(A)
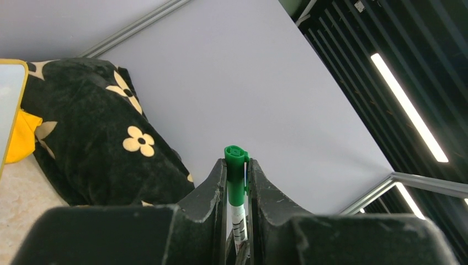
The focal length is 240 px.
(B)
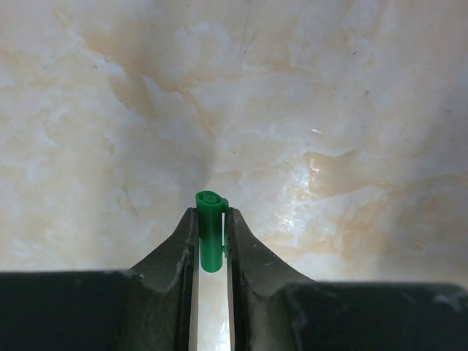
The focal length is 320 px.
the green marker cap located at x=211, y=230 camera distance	14.2cm
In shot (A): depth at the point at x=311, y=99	90.9cm
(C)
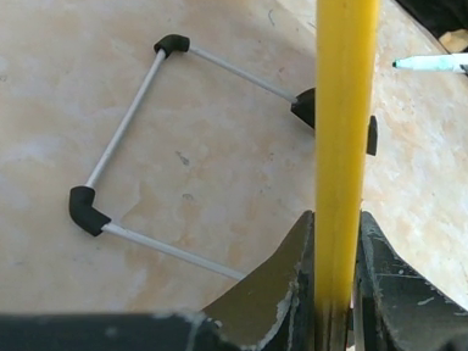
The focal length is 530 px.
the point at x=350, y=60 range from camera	6.4cm
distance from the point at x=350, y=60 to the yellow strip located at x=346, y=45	0.2cm
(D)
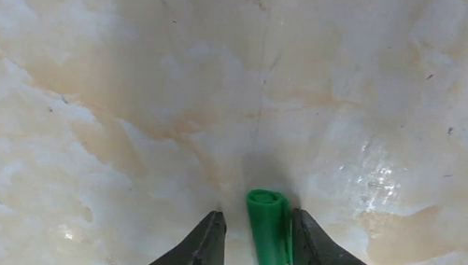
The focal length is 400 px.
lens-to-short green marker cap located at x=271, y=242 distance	14.7cm
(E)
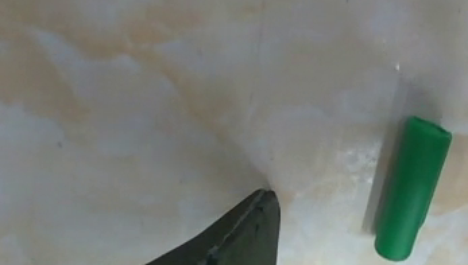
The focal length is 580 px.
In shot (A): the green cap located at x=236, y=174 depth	14.7cm
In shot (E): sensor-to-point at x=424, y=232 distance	16.7cm
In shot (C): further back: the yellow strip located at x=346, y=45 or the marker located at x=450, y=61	the marker
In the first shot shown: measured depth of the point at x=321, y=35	278.2cm
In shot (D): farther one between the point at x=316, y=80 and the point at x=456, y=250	the point at x=456, y=250
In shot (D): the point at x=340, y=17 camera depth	12.2cm
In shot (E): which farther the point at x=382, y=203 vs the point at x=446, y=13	the point at x=382, y=203
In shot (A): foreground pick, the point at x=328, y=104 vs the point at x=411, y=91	the point at x=328, y=104
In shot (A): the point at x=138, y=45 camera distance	89.8cm
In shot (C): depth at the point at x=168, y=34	36.8cm
